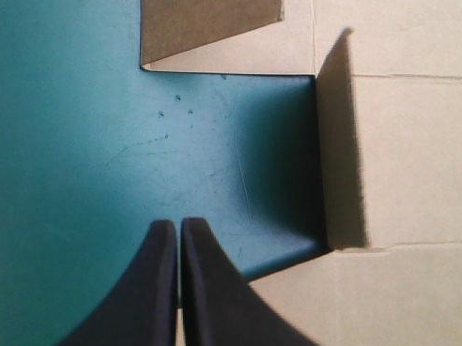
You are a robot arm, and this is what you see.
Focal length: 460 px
- the teal-green desk cover at pixel (x=20, y=116) lateral position vs fingertips: left by 84 millimeters
- the teal-green desk cover at pixel (x=20, y=116) depth along approach from the gripper tips: 139 millimeters
